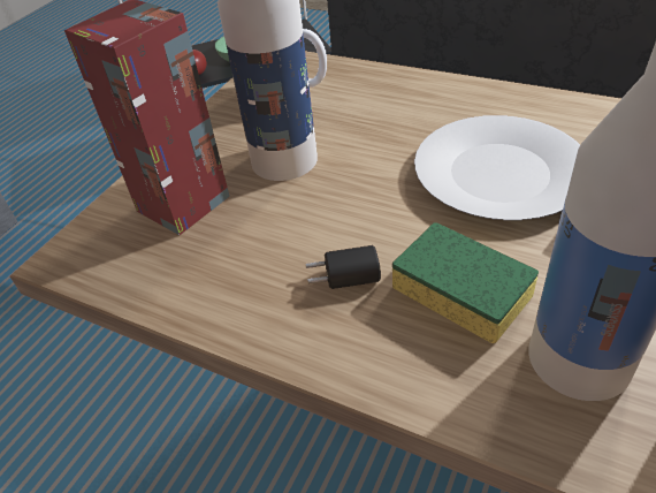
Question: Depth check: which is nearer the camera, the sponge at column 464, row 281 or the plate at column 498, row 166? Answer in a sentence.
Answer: It's the sponge.

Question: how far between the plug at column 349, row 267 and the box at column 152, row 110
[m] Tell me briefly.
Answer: About 0.219 m.

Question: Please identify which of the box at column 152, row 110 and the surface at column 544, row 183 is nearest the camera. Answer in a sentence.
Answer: The box at column 152, row 110 is nearer the lens.

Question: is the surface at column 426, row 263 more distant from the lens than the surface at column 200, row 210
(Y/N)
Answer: N

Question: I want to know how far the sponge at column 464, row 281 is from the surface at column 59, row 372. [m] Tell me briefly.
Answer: Approximately 1.478 m.

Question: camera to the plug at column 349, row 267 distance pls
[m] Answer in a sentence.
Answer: The depth is 0.518 m.

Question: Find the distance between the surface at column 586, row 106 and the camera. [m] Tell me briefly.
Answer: Close to 0.708 m.

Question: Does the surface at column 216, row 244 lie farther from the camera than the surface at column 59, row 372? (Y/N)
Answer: N

